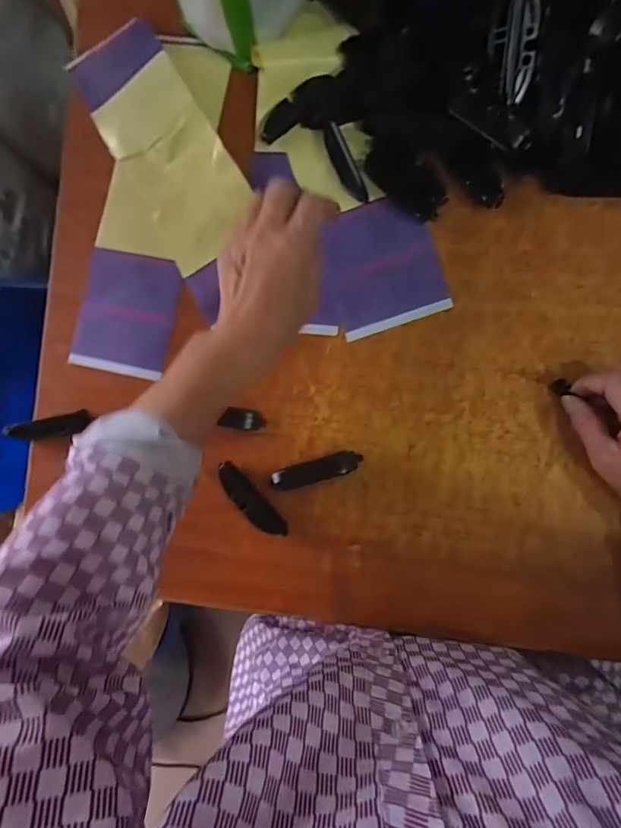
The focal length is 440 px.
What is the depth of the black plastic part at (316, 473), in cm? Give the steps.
Edges: (270, 484), (363, 457)
Actual size ≈ 8.5 cm
Size in pixels = sqrt((363 - 270)^2 + (484 - 457)^2) = 97 px
Distance = focal length * actual size / size in pixels = 440 * 8.5 / 97 = 38.6 cm
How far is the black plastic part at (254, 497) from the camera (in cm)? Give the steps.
Edges: (220, 464), (281, 536)
Actual size ≈ 8.3 cm
Size in pixels = sqrt((281 - 220)^2 + (536 - 464)^2) = 94 px
Distance = focal length * actual size / size in pixels = 440 * 8.3 / 94 = 38.9 cm
